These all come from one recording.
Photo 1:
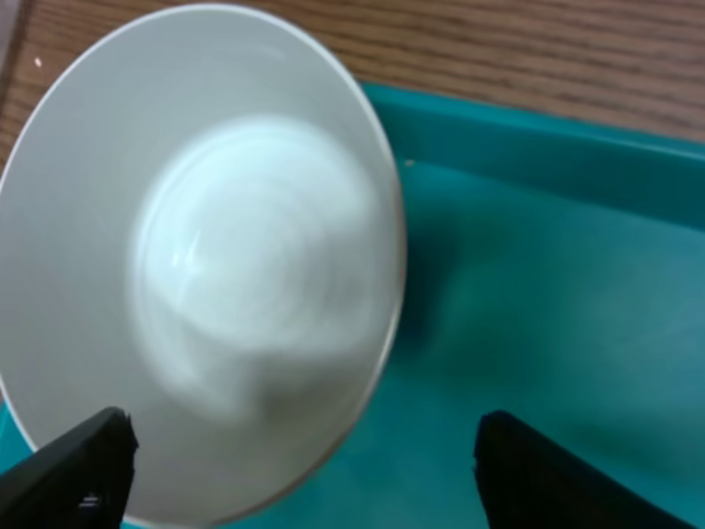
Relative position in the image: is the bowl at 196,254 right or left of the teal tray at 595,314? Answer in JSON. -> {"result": "left"}
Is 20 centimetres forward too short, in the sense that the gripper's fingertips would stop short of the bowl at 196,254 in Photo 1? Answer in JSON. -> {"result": false}
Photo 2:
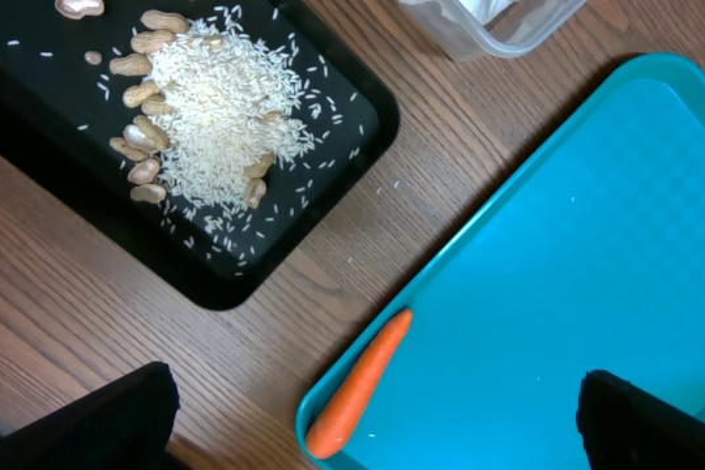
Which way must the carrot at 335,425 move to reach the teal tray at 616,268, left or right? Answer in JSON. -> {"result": "right"}
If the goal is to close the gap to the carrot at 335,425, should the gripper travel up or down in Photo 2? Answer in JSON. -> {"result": "down"}
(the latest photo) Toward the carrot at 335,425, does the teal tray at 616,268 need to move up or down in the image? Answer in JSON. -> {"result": "down"}
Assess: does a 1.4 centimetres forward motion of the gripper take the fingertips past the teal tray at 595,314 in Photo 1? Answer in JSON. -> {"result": false}
